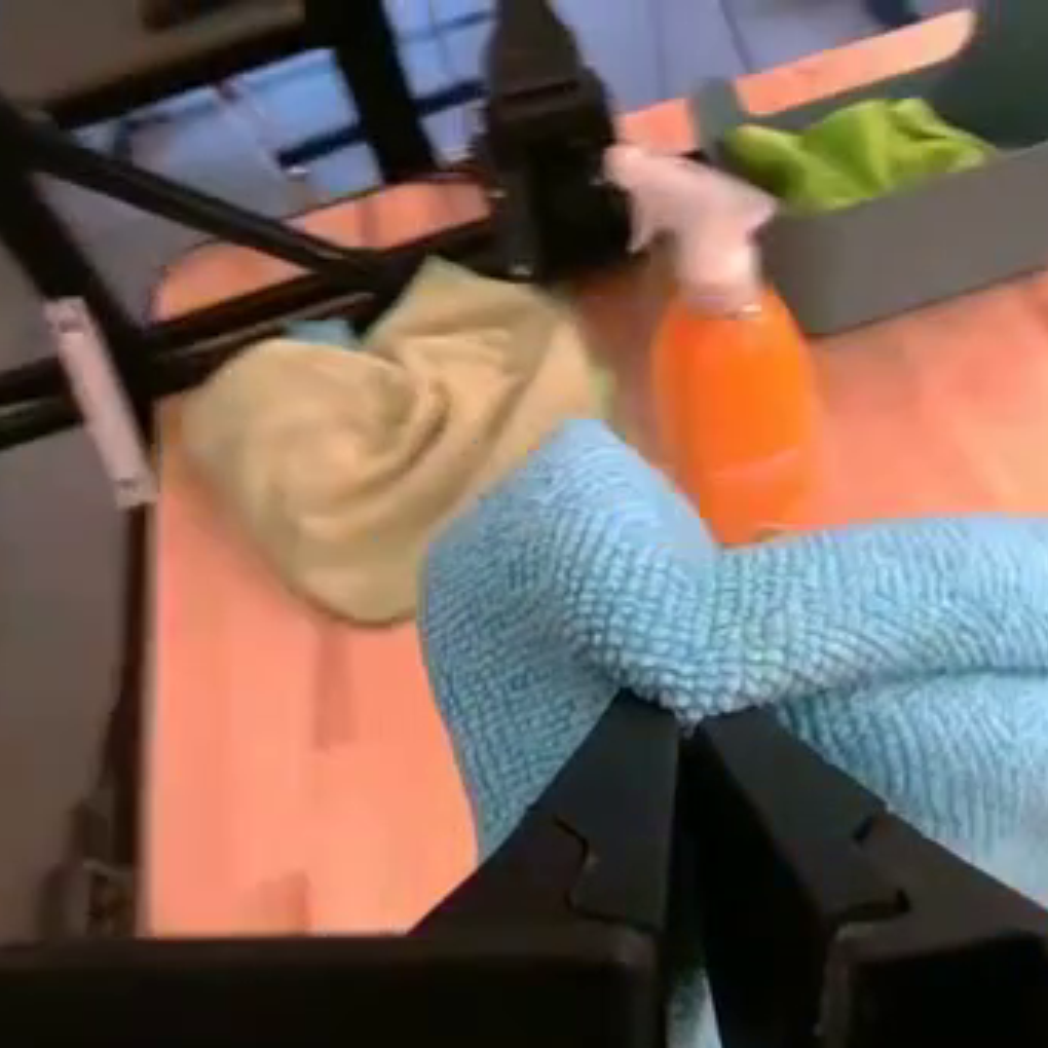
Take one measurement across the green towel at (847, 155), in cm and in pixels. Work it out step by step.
Real span ≈ 14.9 cm
Opposite edges: (747, 175), (968, 132)
Span in pixels = √((968 - 747)² + (175 - 132)²) = 225 px
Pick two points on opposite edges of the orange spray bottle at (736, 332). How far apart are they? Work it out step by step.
Real span ≈ 6.7 cm
Opposite edges: (654, 349), (793, 322)
Span in pixels = √((793 - 654)² + (349 - 322)²) = 142 px
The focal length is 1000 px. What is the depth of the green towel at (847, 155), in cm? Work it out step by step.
Depth = focal length × real span / span in pixels = 1000 × 14.9 / 225 = 66.2 cm
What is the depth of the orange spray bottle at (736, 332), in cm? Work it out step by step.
Depth = focal length × real span / span in pixels = 1000 × 6.7 / 142 = 47.2 cm
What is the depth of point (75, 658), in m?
1.802
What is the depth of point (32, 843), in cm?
158.9
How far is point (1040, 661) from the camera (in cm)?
12.2
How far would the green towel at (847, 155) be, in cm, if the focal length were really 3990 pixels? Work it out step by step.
Depth = focal length × real span / span in pixels = 3990 × 14.9 / 225 = 264.2 cm
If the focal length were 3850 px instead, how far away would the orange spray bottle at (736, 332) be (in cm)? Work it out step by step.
Depth = focal length × real span / span in pixels = 3850 × 6.7 / 142 = 181.7 cm
